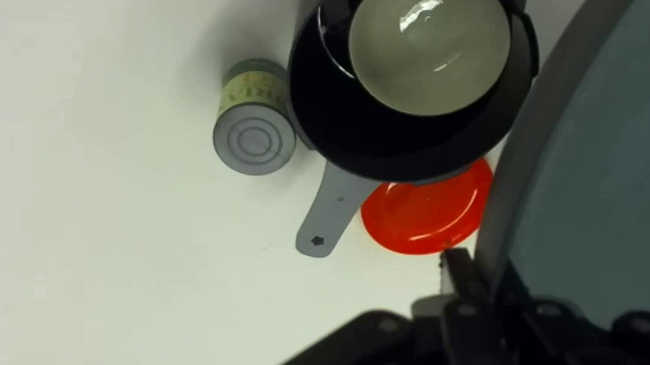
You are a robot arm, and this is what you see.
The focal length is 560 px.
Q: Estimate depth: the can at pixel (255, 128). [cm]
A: 30
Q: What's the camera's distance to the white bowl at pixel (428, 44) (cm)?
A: 31
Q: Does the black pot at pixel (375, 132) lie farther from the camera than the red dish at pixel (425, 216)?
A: Nope.
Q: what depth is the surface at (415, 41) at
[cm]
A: 31
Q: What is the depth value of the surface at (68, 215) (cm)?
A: 40
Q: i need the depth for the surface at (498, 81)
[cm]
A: 30
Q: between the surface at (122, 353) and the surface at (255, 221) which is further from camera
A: surface at (122, 353)
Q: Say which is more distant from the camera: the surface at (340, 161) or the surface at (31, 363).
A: surface at (31, 363)
